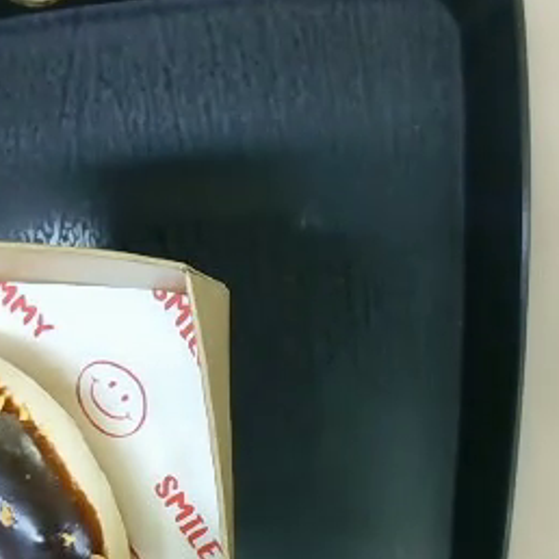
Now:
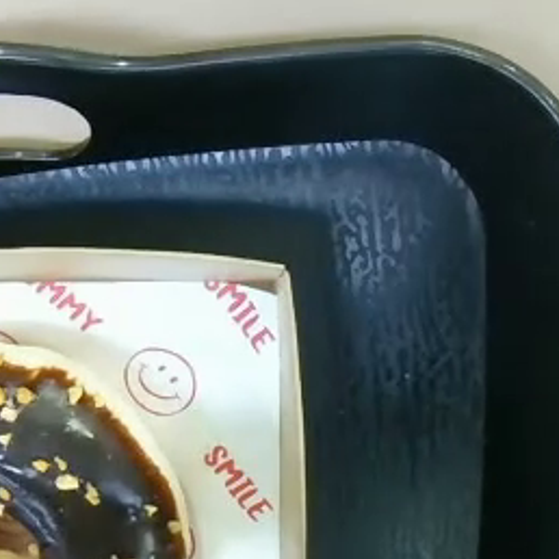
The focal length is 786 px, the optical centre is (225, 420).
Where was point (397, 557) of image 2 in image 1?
[407, 259]
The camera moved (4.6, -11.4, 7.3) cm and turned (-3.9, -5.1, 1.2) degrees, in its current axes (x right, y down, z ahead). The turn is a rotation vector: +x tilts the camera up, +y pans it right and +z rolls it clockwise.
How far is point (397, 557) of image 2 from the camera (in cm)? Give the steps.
Match in image 1: (407, 259)
Lens distortion: too large to triangulate
Depth by eye ≈ 19.4 cm
